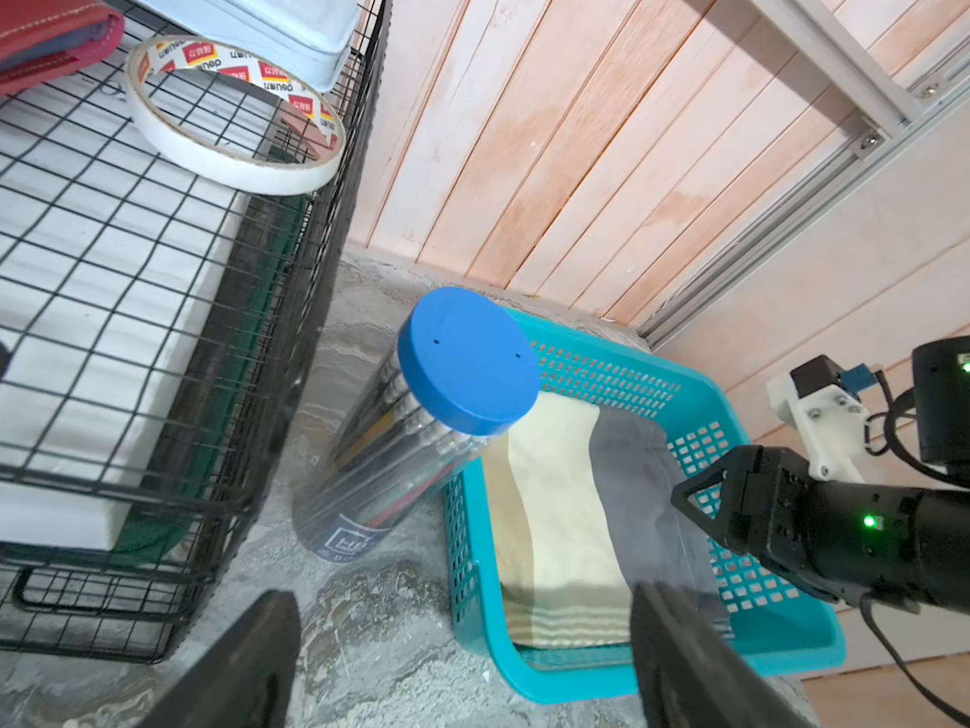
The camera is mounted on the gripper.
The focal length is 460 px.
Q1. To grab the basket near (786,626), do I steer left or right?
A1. right

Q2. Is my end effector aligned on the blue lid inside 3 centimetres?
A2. yes

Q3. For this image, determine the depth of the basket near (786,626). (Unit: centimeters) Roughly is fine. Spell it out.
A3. forty centimetres

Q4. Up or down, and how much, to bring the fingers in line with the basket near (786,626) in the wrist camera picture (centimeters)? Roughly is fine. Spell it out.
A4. down by thirty centimetres

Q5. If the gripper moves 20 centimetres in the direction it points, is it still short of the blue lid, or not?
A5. no

